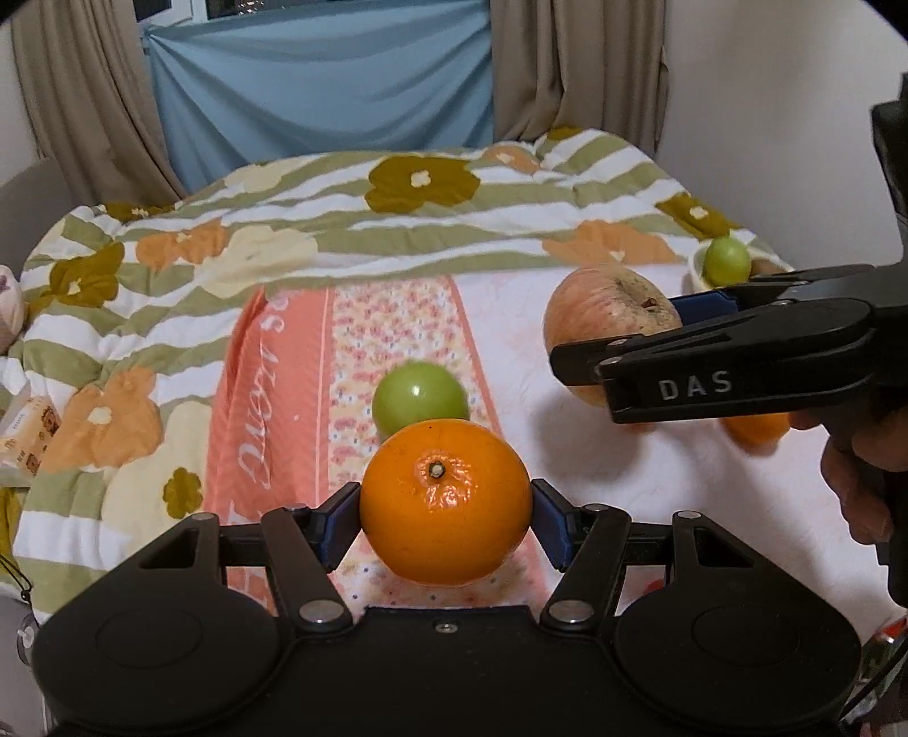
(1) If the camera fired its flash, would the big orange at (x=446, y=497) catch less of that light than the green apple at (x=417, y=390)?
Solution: No
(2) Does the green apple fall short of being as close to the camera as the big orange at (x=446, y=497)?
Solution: Yes
